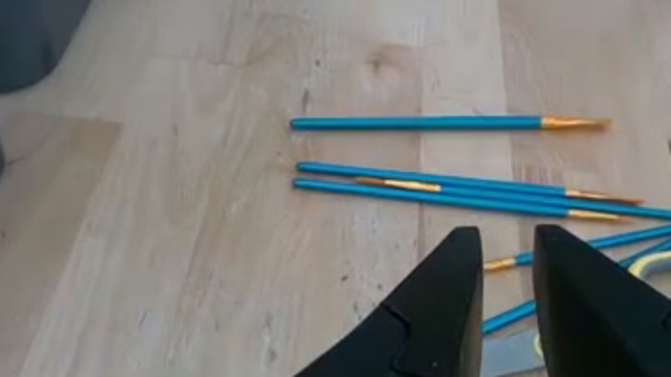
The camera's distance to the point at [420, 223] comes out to 0.29 metres.
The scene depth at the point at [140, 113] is 0.31 metres.
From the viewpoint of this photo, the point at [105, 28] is 0.34 metres away.
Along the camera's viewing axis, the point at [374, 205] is 0.29 metres out.
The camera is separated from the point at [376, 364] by 0.06 metres.
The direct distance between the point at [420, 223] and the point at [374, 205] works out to 0.02 metres.
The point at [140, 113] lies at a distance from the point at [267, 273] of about 0.10 metres.
